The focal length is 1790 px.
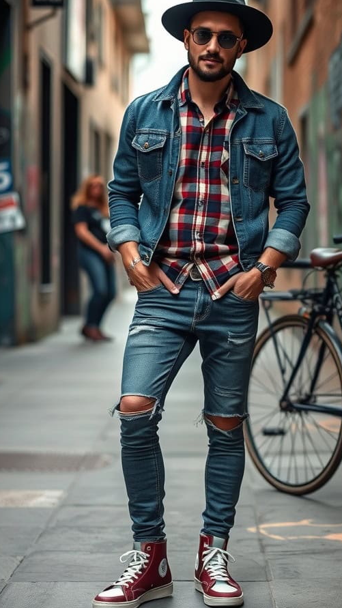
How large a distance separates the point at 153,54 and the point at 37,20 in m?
32.5

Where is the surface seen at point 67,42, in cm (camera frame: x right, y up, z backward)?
(-142, 359, -2453)

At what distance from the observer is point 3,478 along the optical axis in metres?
8.80

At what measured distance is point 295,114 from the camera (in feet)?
83.7

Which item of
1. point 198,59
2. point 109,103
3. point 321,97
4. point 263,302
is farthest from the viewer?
point 109,103

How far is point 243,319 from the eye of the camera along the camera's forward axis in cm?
584

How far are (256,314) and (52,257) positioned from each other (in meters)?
17.6

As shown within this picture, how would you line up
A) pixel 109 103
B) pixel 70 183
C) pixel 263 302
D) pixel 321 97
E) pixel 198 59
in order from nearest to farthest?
pixel 198 59 → pixel 263 302 → pixel 321 97 → pixel 70 183 → pixel 109 103

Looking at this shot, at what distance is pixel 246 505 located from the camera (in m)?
7.75

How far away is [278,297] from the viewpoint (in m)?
8.09

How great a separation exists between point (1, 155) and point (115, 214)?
12.8 metres

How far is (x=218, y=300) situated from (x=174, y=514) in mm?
1963

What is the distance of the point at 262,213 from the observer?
19.4 feet

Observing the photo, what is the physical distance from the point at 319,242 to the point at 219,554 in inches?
531

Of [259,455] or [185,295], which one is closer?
[185,295]

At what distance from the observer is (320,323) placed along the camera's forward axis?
787 cm

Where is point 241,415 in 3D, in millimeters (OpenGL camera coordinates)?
(235, -370, -5904)

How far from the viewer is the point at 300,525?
720 centimetres

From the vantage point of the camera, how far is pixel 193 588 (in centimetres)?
593

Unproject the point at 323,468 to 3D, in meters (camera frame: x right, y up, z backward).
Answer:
(0.66, -0.72, -7.78)

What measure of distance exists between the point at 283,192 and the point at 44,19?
45.5 feet

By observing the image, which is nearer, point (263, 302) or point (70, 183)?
point (263, 302)

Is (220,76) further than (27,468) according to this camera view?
No
